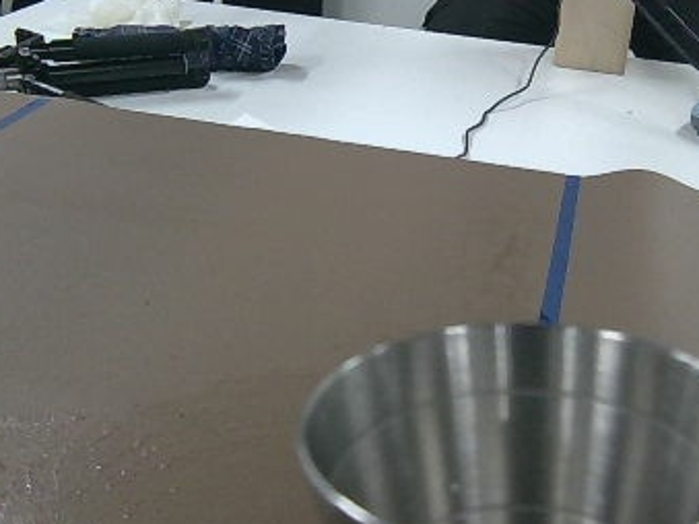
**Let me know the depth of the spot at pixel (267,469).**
39.0 cm

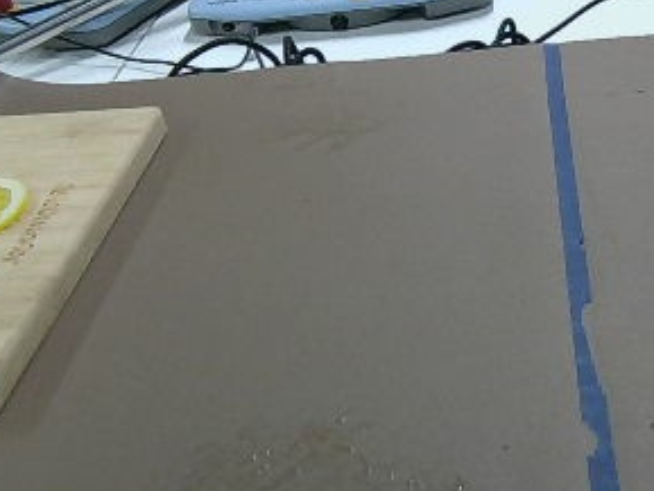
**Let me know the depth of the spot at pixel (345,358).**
43.9 cm

